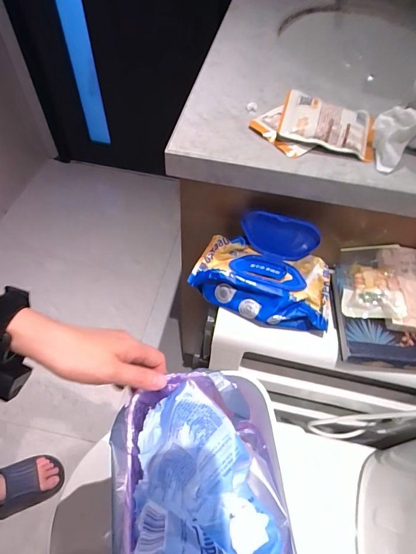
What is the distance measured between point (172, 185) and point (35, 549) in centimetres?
139.0

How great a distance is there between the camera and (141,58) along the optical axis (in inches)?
40.97

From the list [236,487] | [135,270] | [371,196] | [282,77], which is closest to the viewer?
[236,487]

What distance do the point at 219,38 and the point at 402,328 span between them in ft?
2.013

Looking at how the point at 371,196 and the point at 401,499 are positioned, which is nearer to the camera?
the point at 371,196

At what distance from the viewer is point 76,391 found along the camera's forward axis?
3.445ft

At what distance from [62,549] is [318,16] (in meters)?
1.187

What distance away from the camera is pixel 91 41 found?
1100 mm

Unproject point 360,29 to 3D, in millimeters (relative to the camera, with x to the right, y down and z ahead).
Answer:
(371, -604, 794)

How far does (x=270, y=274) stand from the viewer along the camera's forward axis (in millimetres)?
456

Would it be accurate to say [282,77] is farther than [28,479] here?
No

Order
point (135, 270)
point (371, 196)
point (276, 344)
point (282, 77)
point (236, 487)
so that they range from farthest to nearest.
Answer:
point (135, 270)
point (282, 77)
point (276, 344)
point (371, 196)
point (236, 487)

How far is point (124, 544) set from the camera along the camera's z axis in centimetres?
26.0

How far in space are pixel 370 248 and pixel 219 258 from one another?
0.231 meters

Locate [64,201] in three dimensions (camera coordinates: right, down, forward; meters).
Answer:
(-0.701, -0.370, 1.598)

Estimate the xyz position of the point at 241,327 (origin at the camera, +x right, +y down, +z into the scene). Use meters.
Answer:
(0.049, 0.073, 0.473)

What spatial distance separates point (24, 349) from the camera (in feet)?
0.868

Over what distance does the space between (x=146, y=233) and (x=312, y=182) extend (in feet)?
3.729

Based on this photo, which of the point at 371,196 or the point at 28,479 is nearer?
the point at 371,196

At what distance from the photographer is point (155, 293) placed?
132.6 centimetres

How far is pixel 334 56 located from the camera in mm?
779

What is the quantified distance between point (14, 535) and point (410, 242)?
113.2 centimetres

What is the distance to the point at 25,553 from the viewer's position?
0.828m
